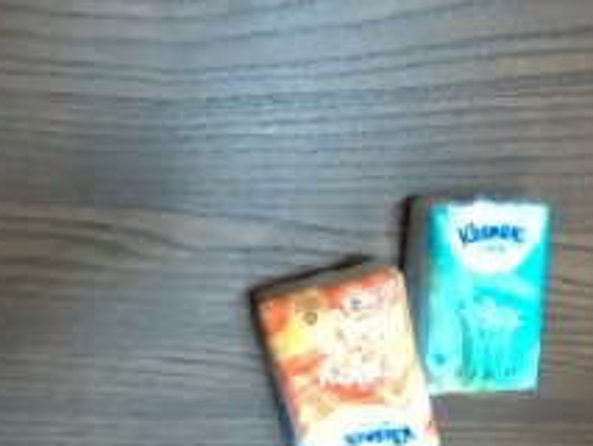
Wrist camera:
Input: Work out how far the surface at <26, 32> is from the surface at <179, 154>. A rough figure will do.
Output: 7 cm
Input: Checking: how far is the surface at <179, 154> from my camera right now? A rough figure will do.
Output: 33 cm
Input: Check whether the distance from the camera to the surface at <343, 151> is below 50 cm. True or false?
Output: true
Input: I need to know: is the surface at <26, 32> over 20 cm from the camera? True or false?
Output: true
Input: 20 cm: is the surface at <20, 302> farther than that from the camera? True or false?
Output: true
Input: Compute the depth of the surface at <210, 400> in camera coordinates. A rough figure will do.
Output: 35 cm
